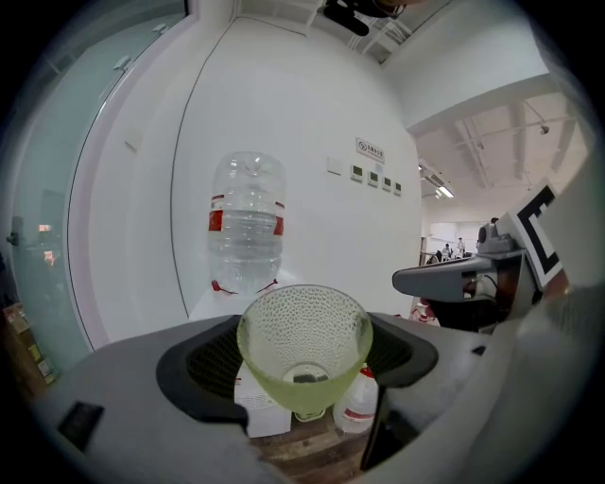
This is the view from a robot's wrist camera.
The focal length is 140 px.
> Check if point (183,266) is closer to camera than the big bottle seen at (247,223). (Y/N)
N.
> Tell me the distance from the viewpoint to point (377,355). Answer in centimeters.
7.0 centimeters.
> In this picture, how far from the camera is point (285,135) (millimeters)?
623 millimeters.
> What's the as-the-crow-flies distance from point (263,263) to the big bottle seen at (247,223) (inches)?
4.8 inches.
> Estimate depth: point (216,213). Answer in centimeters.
35.8 centimeters.
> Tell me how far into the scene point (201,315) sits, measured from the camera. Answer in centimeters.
31.3 centimeters.
